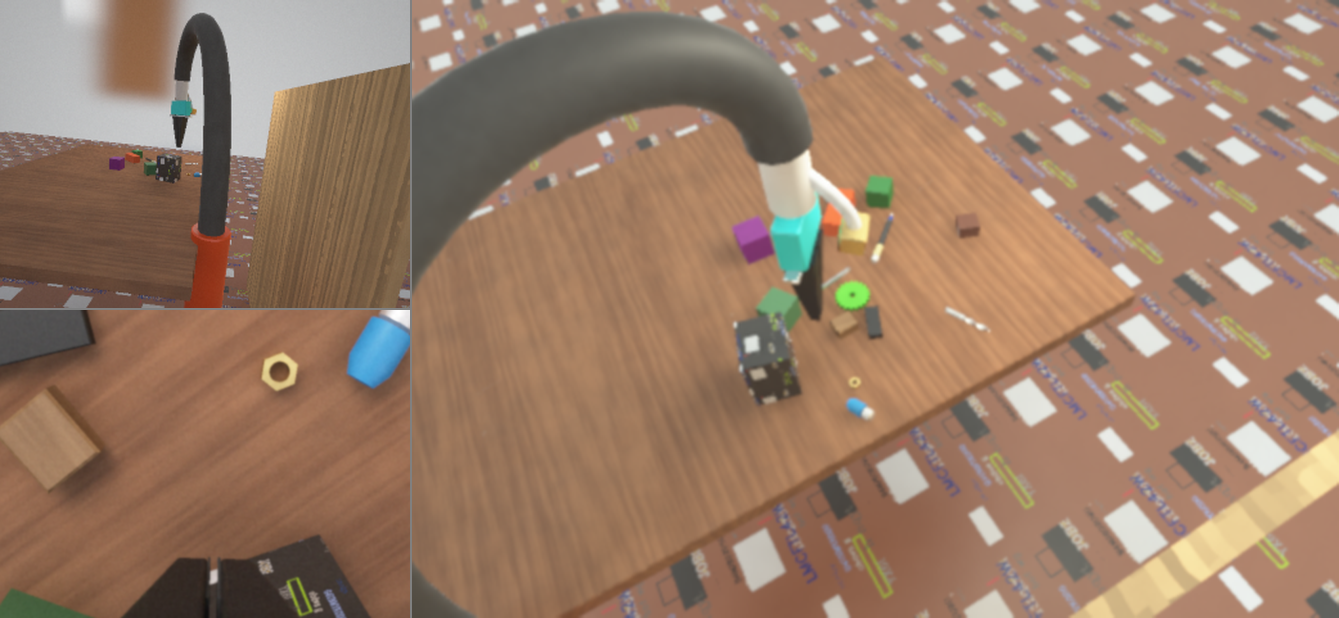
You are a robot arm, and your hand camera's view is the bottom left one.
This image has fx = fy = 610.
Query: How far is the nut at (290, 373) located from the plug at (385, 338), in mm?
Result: About 37 millimeters apart.
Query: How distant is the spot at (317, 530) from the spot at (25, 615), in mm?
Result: 123 millimeters or so.
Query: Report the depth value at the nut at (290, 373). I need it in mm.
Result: Approximately 235 millimeters.
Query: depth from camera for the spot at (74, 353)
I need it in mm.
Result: Estimated at 239 millimeters.
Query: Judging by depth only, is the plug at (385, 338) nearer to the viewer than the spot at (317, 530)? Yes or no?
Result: Yes
